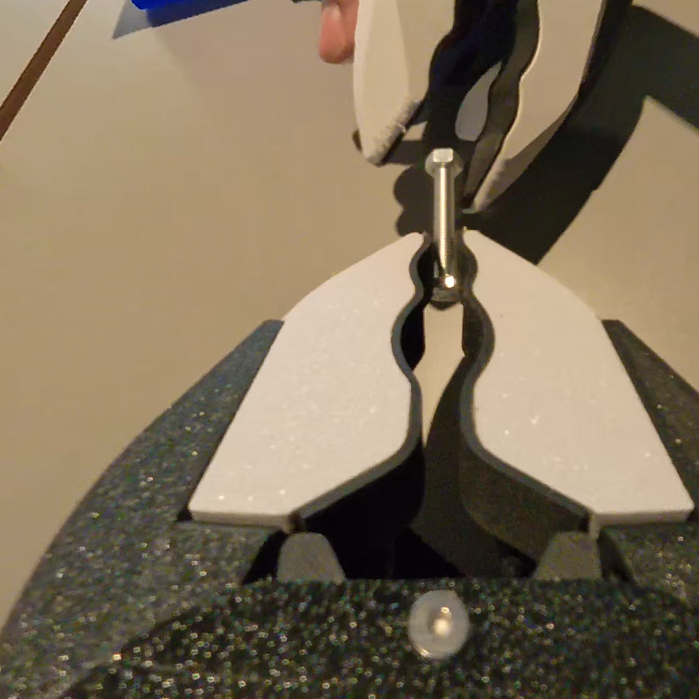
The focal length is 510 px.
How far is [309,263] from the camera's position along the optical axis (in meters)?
0.219

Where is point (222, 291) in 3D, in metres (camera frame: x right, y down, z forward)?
(-0.050, -0.028, 0.231)

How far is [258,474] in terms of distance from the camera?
0.245ft

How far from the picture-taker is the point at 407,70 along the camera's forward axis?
0.416 feet

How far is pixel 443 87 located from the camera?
233mm

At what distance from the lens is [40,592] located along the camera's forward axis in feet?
0.221

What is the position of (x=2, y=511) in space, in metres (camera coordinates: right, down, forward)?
(-0.121, 0.055, 0.225)

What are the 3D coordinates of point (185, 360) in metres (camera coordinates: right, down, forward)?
(-0.061, 0.001, 0.222)

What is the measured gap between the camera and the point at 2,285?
286 millimetres

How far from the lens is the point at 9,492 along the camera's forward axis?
0.746 ft

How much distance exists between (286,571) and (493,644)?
0.080ft

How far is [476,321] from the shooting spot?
0.096 metres

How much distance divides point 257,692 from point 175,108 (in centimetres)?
31.9

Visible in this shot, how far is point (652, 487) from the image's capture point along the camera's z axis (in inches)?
2.52
